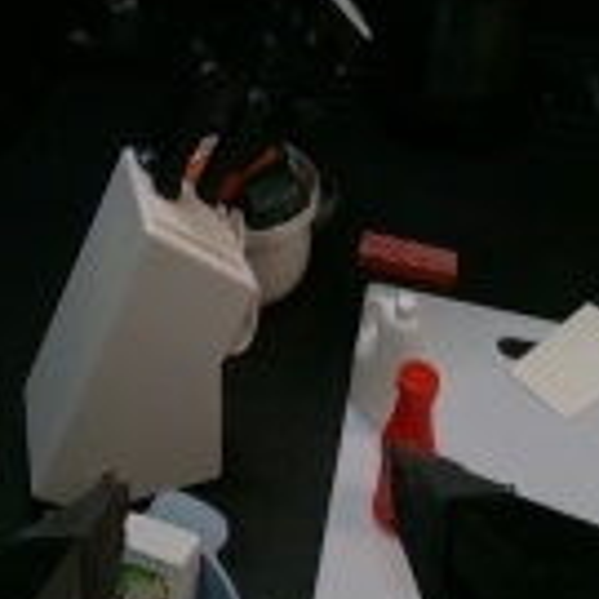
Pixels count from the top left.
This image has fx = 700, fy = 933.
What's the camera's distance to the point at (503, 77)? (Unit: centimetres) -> Somewhere near 72.0cm.
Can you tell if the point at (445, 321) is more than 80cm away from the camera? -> No
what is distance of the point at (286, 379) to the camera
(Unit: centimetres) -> 46.7cm, roughly.
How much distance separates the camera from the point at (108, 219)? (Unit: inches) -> Roughly 14.7in from the viewpoint.
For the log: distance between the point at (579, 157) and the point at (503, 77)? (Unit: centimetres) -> It comes to 9.5cm.
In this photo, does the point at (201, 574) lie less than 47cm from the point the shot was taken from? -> Yes
